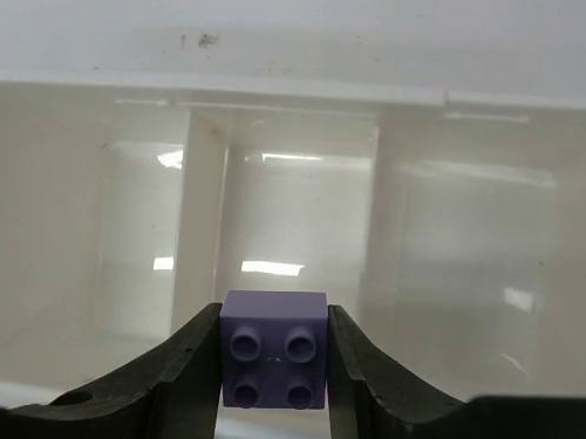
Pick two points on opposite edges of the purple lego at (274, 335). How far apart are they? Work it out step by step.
True span: about 3.5 cm
Endpoints: (274, 292), (274, 409)
Span in the image = 409 - 292 = 117 px
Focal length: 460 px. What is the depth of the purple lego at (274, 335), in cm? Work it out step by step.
Depth = focal length * true span / span in the image = 460 * 3.5 / 117 = 13.8 cm
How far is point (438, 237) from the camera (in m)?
0.26
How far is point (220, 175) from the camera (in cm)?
27.3
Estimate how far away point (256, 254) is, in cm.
27.5
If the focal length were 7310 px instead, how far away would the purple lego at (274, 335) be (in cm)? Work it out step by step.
Depth = focal length * true span / span in the image = 7310 * 3.5 / 117 = 218.7 cm
